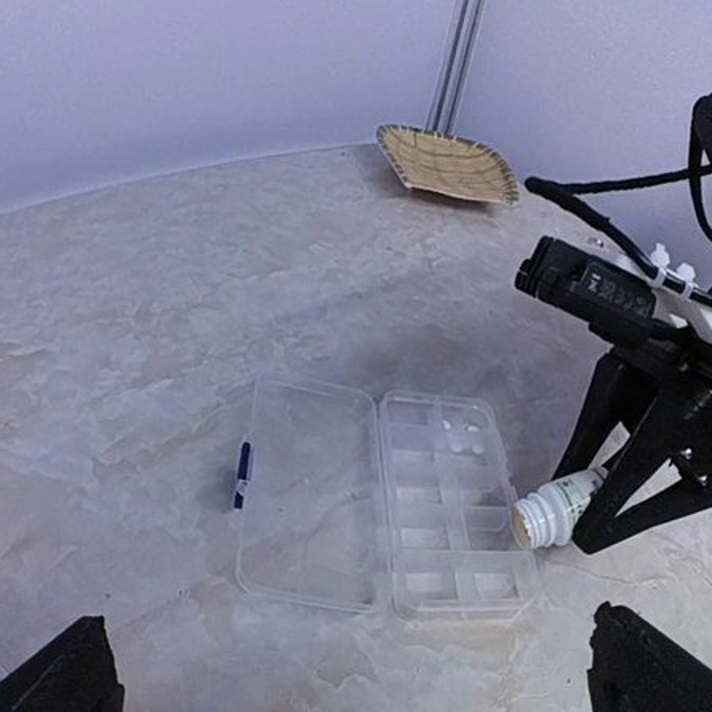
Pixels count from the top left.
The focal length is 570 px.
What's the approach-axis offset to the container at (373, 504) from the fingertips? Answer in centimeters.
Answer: 15.4 centimeters from the fingertips.
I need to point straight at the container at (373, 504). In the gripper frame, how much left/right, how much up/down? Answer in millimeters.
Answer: It's 13 millimeters to the right and 92 millimeters down in the gripper's frame.
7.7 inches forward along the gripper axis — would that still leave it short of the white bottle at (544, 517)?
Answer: no
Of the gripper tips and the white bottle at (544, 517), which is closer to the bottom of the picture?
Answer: The gripper tips are nearer the bottom of the picture than the white bottle at (544, 517).
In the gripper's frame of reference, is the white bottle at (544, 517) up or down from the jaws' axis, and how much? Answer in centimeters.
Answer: Move 7.2 centimeters down.
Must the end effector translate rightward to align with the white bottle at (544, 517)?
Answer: yes
